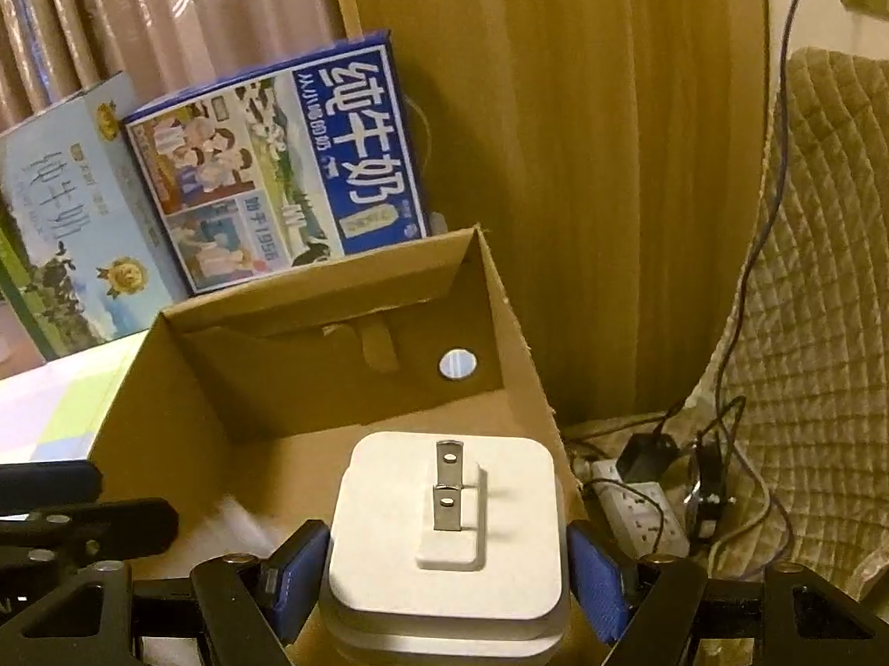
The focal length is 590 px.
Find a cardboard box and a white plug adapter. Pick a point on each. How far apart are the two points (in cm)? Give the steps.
Cardboard box: pixel (56, 206), depth: about 47.6 cm
White plug adapter: pixel (446, 561), depth: about 11.8 cm
Difference in the image plane: about 45.4 cm
Depth difference = 47.6 - 11.8 = 35.8 cm
Distance = sqrt(difference in the image plane^2 + depth difference^2) = sqrt(45.4^2 + 35.8^2) = 57.8 cm
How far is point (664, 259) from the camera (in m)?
0.771
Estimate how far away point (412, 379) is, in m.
0.398
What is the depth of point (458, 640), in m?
0.115
